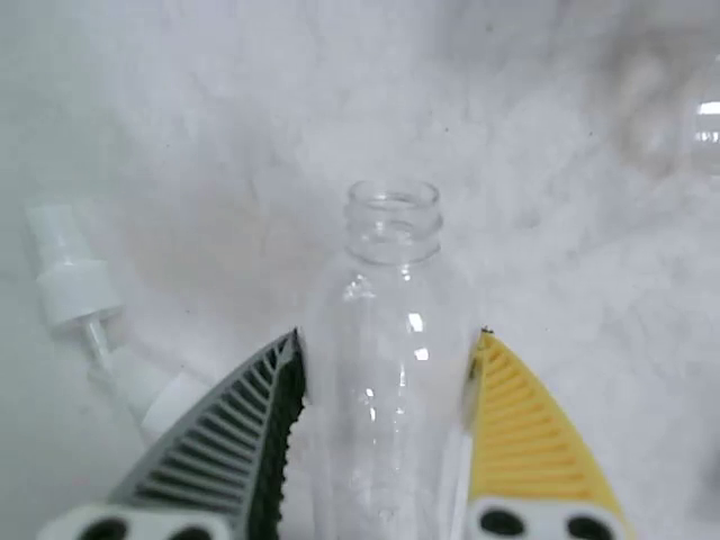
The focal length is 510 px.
Tell me the distance from the camera to point [51, 444].
[a] 17.6 in
[b] 5.1 in
[c] 7.7 in
[d] 11.7 in
=> [c] 7.7 in
Say whether point [612, 456] is located less than 5 in from the camera that shot this.
[a] Yes
[b] No
=> [b] No
What's the camera depth reading for point [342, 115]?
[a] 6.6 in
[b] 9.3 in
=> [a] 6.6 in
How far away does point [586, 144] sit from the point where this was shot?
[a] 6.3 in
[b] 3.5 in
=> [a] 6.3 in
